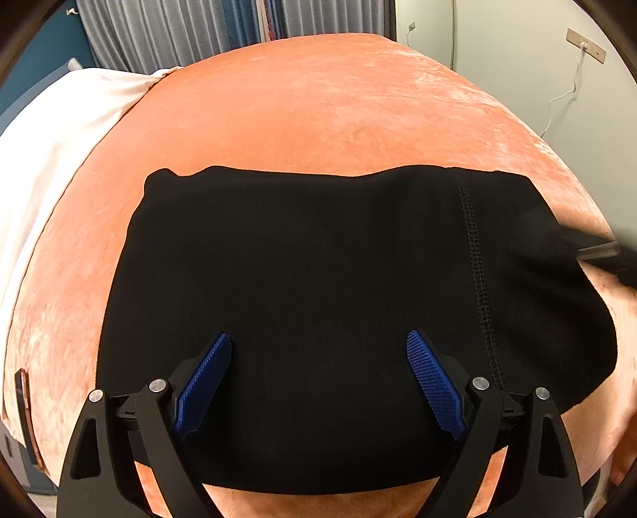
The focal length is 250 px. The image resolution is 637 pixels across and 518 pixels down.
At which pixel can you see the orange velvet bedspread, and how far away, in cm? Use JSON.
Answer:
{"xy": [319, 103], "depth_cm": 27.6}

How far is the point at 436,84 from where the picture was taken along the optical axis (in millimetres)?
314

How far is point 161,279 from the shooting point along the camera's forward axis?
0.145 m

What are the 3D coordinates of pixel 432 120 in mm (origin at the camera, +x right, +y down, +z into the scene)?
(136, -179, 243)

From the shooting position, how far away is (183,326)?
128 millimetres

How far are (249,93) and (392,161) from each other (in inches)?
11.80

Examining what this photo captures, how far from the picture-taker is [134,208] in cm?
21.3

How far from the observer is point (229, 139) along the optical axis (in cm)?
25.1

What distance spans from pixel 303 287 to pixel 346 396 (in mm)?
62

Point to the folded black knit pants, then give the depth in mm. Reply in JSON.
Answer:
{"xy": [319, 303], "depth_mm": 130}

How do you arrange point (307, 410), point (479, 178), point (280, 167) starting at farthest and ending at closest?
point (280, 167) → point (479, 178) → point (307, 410)

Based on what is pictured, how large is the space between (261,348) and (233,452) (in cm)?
5.8

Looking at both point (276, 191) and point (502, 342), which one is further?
point (276, 191)

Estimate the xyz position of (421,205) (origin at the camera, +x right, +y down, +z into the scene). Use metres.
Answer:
(0.070, -0.043, 0.160)

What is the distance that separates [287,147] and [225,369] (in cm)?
20.8

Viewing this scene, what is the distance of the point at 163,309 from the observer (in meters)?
0.134

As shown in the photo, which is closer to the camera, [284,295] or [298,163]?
[284,295]

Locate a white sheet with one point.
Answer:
[52,131]

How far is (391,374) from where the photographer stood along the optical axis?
10.8cm

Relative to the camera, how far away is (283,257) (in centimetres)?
14.5
